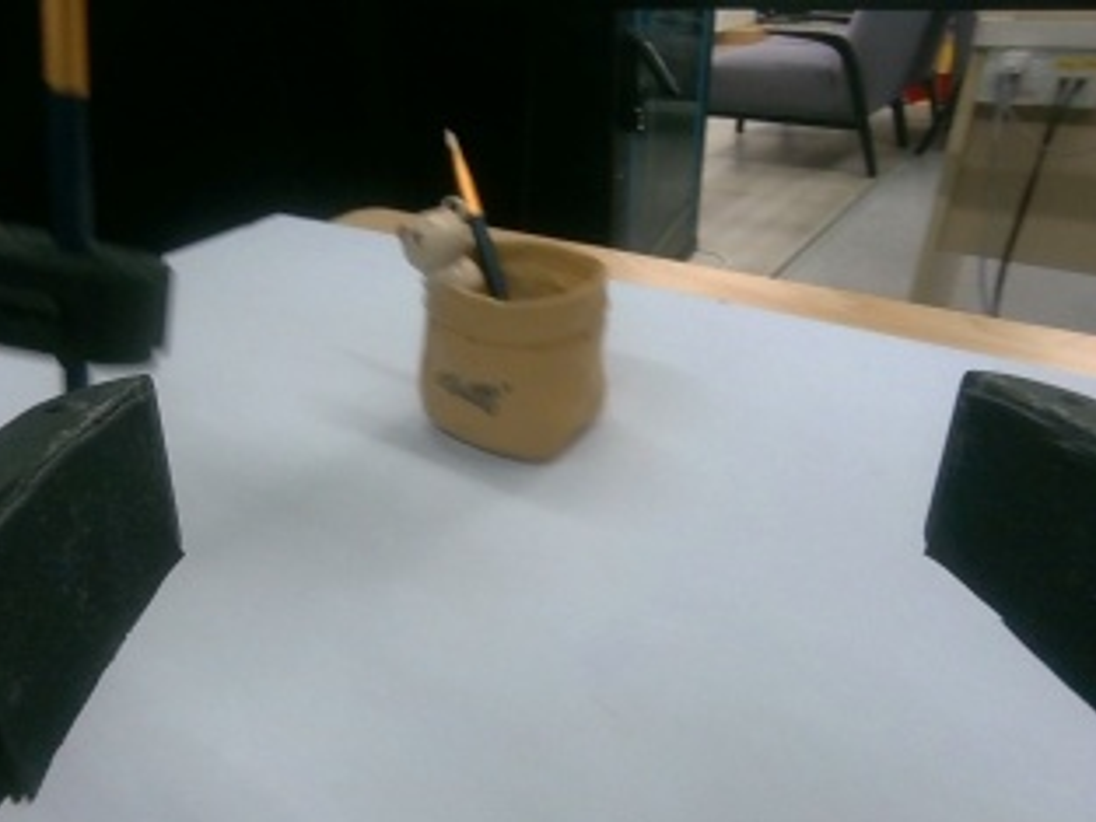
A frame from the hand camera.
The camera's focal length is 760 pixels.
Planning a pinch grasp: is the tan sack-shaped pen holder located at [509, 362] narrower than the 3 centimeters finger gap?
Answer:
nope
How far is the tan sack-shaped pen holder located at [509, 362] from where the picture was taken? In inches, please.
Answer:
Roughly 12.1 inches from the viewpoint.
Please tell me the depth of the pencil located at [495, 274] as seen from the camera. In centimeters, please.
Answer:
Maybe 33.4 centimeters.
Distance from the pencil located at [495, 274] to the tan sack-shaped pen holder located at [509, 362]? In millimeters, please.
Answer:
49 millimeters
